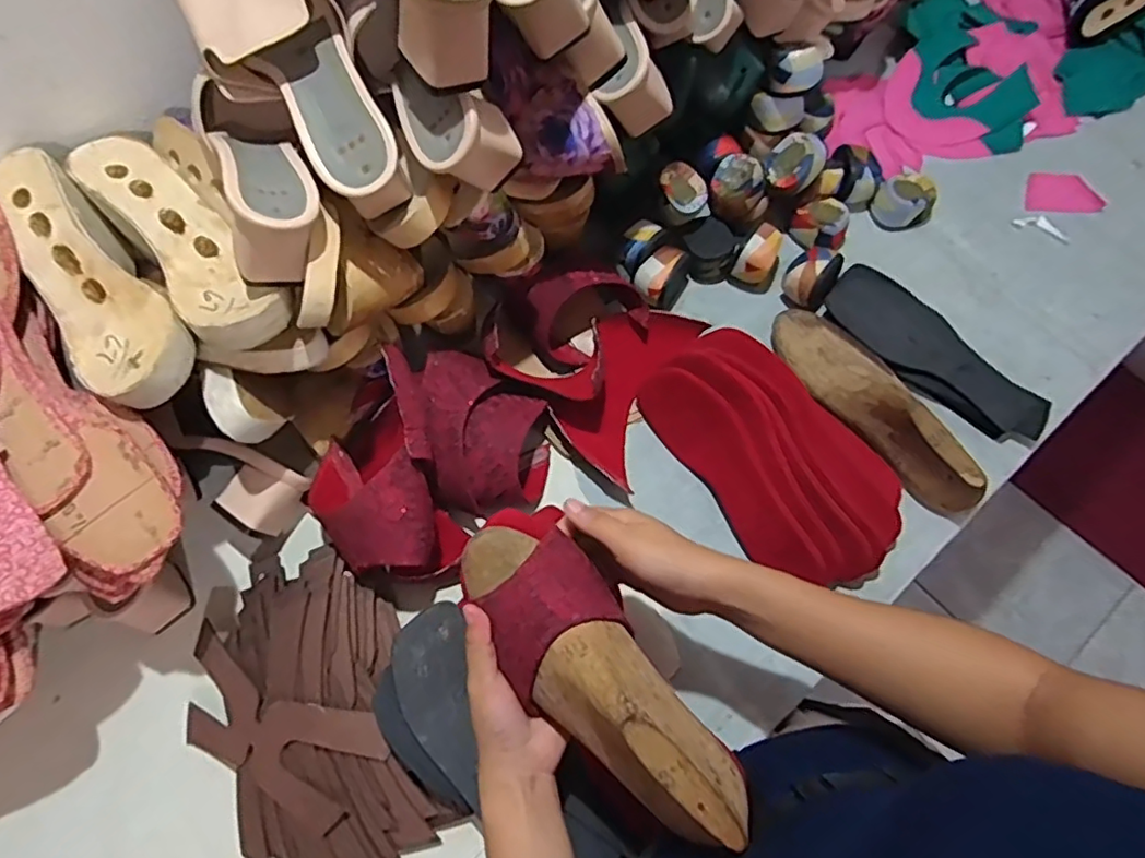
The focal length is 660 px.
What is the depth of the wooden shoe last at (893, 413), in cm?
60.4
